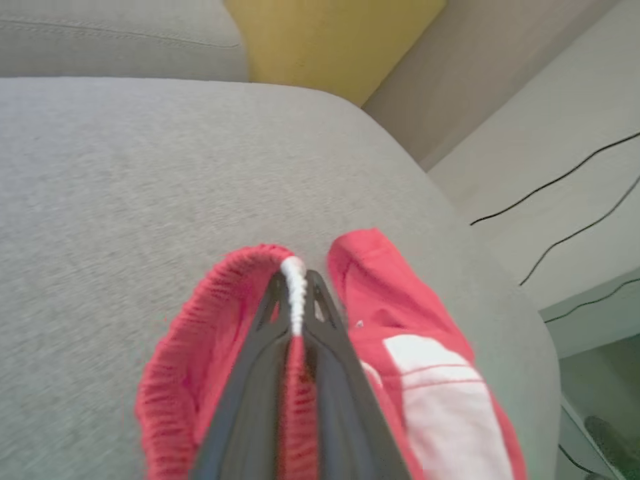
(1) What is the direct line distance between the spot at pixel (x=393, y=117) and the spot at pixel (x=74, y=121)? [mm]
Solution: ~675 mm
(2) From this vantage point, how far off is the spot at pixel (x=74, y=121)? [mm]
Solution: Depth: 167 mm.
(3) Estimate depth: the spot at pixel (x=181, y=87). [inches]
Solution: Roughly 10 in from the viewpoint.
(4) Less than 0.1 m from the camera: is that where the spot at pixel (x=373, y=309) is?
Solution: Nope.
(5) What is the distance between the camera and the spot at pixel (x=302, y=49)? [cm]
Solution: The camera is 51 cm from the spot at pixel (x=302, y=49).
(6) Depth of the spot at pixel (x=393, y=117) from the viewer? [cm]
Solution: Around 74 cm.
